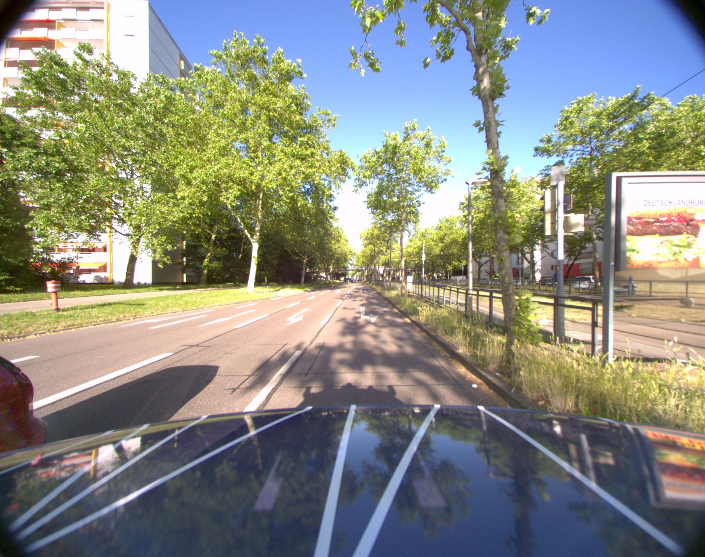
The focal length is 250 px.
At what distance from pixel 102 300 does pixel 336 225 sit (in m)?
28.2

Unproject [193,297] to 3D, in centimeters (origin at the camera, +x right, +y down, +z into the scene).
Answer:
(-1110, 113, 1717)

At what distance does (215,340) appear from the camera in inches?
290

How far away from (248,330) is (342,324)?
3.33 meters

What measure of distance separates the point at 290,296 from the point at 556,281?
22.0 metres

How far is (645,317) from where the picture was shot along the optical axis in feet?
10.4

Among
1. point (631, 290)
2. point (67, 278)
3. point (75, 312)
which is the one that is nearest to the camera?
point (631, 290)

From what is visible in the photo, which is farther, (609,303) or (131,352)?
(131,352)

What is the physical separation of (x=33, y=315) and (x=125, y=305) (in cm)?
315

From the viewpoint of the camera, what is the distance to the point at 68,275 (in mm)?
18596

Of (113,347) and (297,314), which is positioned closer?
(113,347)

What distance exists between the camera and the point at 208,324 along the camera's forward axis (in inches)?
396

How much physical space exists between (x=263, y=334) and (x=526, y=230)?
7429mm

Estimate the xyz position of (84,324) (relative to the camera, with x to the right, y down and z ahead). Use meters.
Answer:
(-10.02, 1.60, 9.21)

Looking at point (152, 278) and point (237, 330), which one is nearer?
point (237, 330)

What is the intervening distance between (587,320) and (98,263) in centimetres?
4899

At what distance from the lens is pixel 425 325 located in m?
7.47

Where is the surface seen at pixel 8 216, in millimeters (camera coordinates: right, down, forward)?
(-19041, -3549, 13658)

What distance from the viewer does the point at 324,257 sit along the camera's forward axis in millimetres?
60017

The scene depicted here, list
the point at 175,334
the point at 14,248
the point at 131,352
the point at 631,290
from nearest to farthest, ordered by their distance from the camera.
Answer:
1. the point at 631,290
2. the point at 131,352
3. the point at 175,334
4. the point at 14,248

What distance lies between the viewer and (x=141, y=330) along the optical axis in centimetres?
897

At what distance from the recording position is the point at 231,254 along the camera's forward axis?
38394 mm

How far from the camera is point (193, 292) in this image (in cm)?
2062
